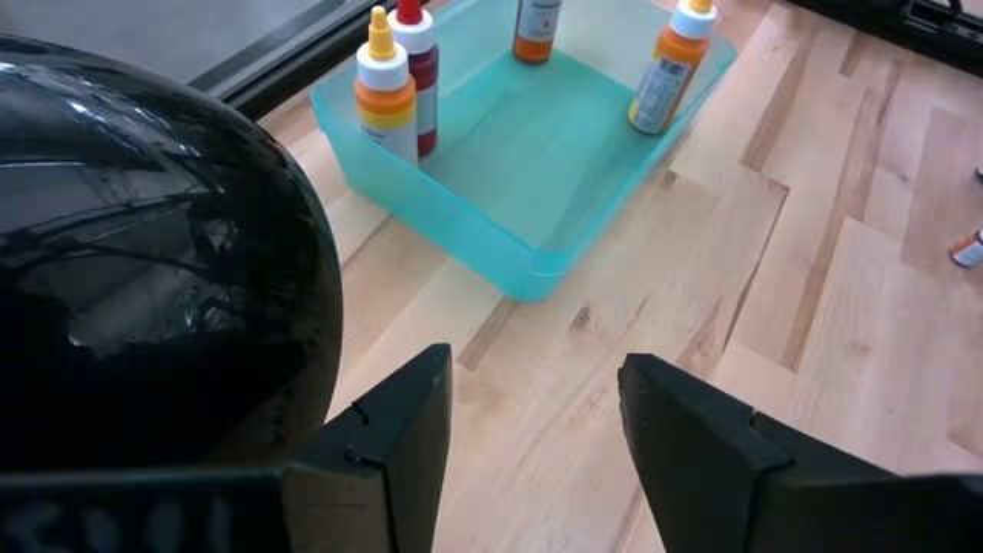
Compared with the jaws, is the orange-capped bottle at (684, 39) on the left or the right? Right.
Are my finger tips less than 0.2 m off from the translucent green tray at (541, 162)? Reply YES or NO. NO.
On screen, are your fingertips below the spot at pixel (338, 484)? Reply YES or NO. NO.
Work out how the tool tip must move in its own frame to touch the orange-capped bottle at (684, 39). Right by 0.115 m, up by 0.095 m, forward by 0.271 m.
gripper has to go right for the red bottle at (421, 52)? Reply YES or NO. NO.
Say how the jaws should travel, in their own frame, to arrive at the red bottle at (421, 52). Left by 0.054 m, up by 0.082 m, forward by 0.223 m.
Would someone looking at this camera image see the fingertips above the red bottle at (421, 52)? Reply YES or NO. NO.
